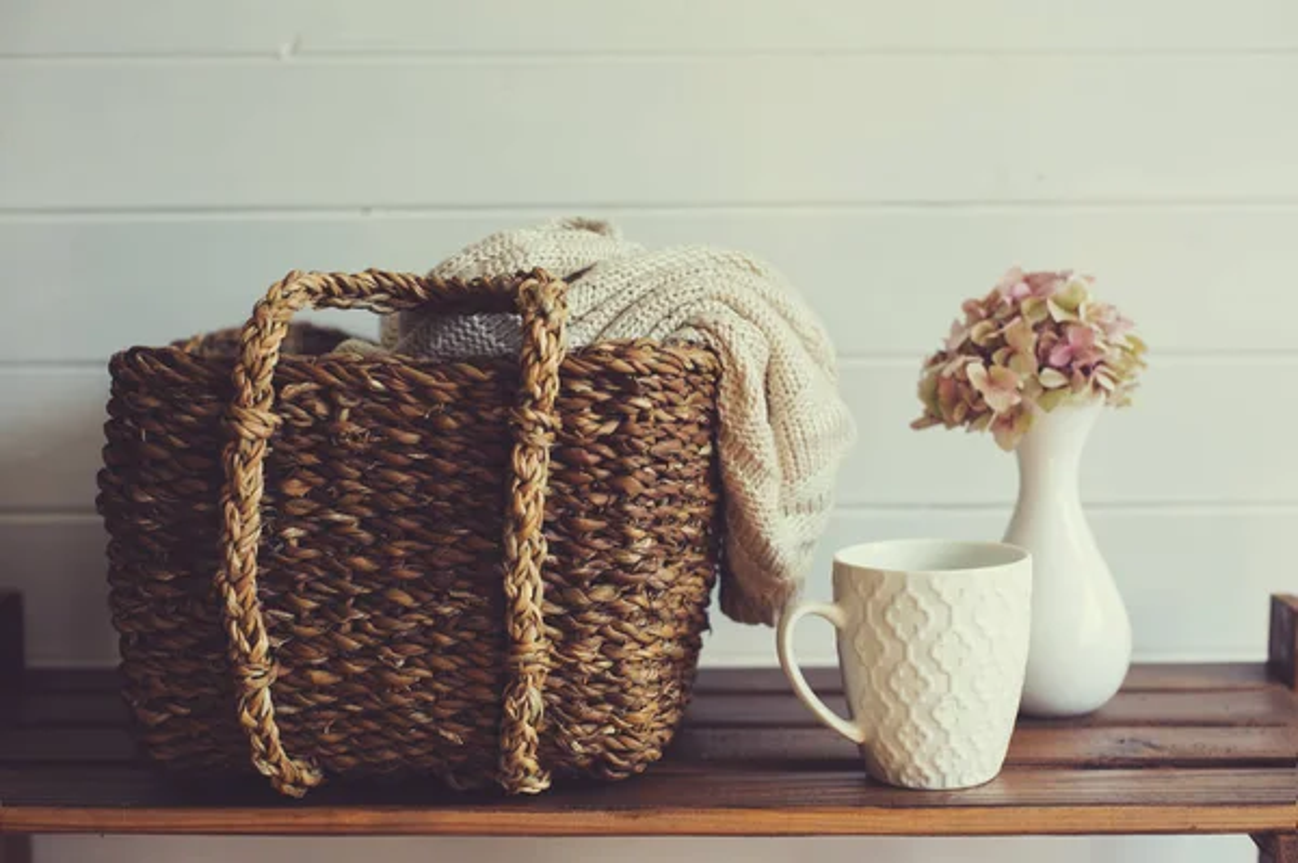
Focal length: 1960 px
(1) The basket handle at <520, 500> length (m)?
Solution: I'd say 0.219 m.
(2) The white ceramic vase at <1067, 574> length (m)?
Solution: I'd say 0.150 m.
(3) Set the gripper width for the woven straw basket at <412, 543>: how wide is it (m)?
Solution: That'd be about 0.261 m.
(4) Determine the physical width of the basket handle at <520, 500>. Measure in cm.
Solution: Roughly 13.4 cm.
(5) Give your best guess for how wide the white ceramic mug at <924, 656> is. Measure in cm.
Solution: 11.0 cm, roughly.
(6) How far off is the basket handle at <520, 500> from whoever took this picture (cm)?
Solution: Around 82.0 cm.
